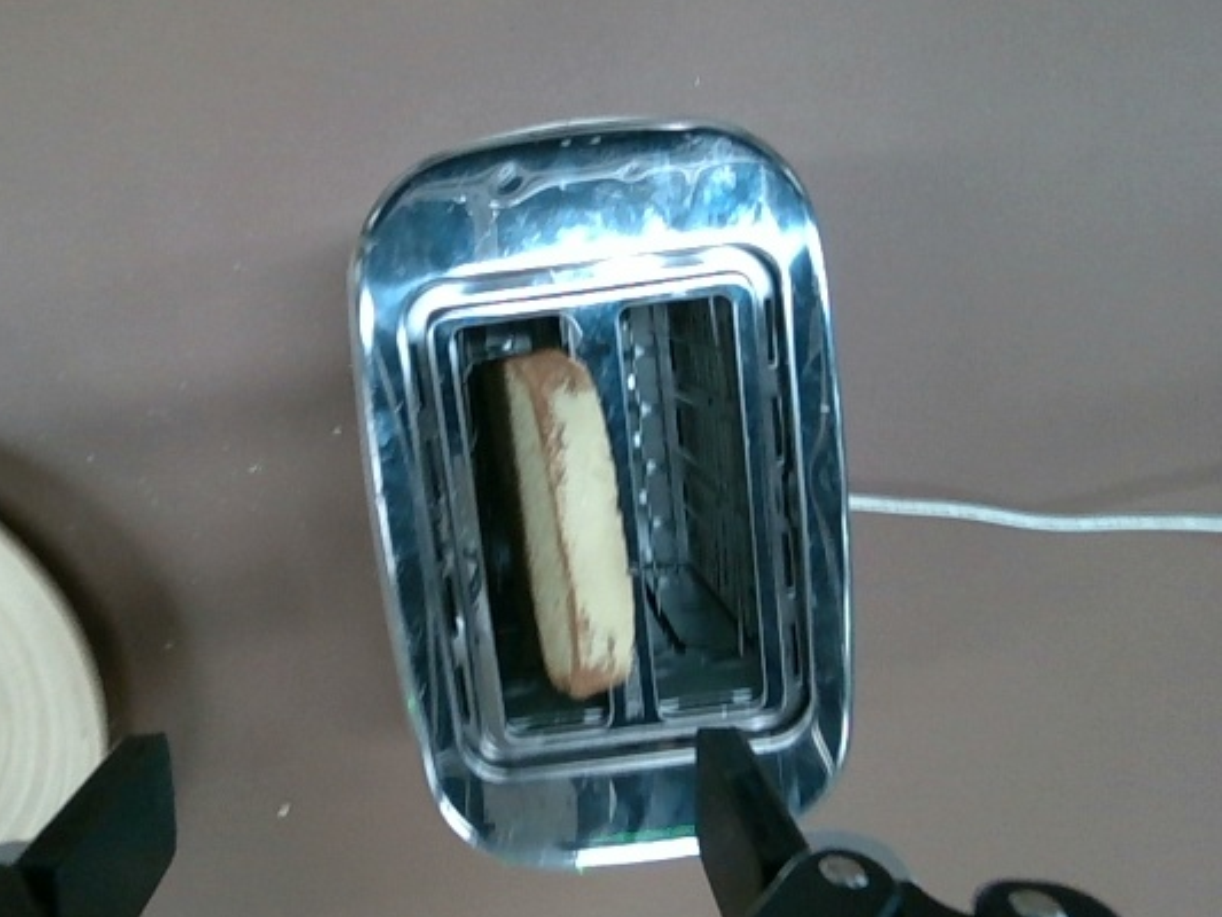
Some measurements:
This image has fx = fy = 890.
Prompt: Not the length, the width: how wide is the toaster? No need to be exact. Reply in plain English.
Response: In reality, the toaster is 6 inches wide.

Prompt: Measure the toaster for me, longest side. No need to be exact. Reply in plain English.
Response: Measured along its longest side, the toaster is about 10 inches.

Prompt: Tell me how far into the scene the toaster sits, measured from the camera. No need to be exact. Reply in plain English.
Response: The distance from the camera to the toaster is 11 inches.

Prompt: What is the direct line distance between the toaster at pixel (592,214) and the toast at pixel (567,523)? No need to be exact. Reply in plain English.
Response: The straight-line distance between the toaster and the toast is 4 inches.

